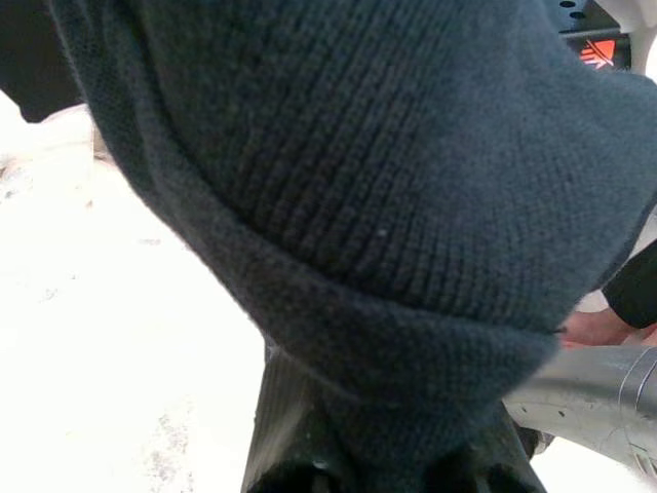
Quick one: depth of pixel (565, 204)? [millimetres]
62 millimetres
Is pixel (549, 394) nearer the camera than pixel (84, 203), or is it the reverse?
pixel (549, 394)
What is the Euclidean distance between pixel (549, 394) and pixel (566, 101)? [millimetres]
384 millimetres
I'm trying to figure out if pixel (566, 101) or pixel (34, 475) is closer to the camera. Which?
pixel (566, 101)
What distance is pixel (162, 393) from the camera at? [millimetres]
727 millimetres
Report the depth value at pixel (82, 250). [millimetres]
826 millimetres
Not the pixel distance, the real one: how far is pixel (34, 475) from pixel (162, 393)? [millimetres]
214 millimetres
